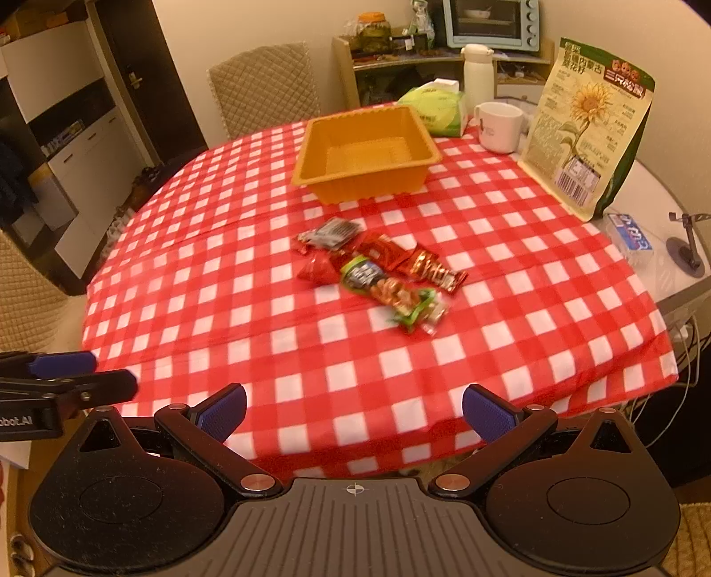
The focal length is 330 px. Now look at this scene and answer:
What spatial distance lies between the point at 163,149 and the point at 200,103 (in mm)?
2036

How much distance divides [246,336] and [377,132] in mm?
493

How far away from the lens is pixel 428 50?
1.01m

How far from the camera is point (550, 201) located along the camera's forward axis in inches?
17.20

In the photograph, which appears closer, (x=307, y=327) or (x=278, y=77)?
(x=307, y=327)

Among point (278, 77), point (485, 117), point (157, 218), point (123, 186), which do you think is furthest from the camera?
point (123, 186)

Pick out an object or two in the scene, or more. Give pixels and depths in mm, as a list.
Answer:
- wooden shelf (400, 61): 980 mm
- jar (373, 25): 1009 mm
- mug (500, 126): 489 mm
- quilted chair (267, 84): 1123 mm
- red-and-white checked cloth (267, 310): 394 mm
- counter (556, 310): 325 mm

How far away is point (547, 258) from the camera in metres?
0.36

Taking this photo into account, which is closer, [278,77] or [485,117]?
[485,117]

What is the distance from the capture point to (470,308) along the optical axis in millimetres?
347

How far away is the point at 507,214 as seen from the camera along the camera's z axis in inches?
17.02

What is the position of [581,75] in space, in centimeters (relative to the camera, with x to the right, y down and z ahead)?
(34.3, -35.3, 32.0)

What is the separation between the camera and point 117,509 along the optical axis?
0.04m

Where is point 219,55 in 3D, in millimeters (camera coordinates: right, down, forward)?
(-628, -1160, 1100)

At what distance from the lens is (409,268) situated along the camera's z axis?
383 mm

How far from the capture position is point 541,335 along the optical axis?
0.31 metres

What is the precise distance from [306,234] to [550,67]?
4.678ft

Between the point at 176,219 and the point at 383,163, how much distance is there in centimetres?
42.0
